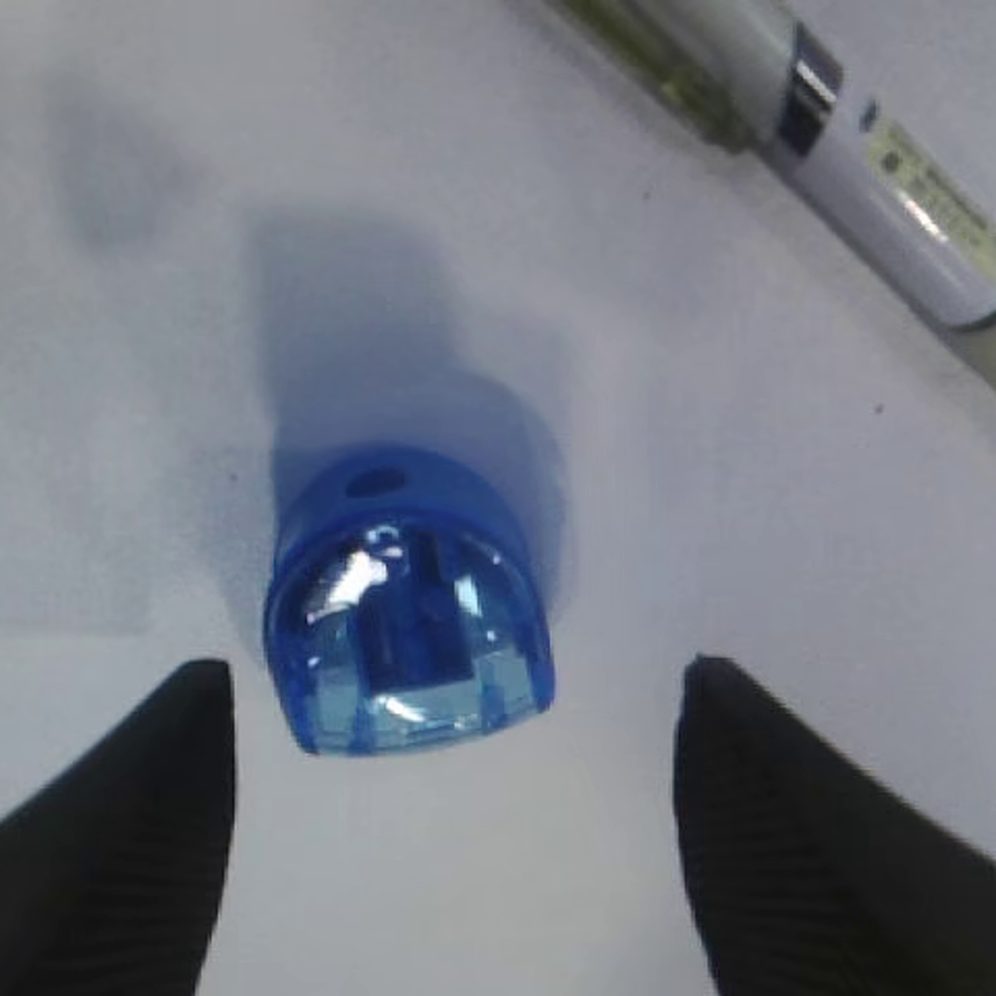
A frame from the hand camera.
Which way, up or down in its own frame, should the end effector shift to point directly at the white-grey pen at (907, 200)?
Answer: up
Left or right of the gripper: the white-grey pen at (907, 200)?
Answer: right
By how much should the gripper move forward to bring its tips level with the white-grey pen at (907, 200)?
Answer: about 18 mm
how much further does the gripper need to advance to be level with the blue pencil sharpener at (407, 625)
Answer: about 10 mm
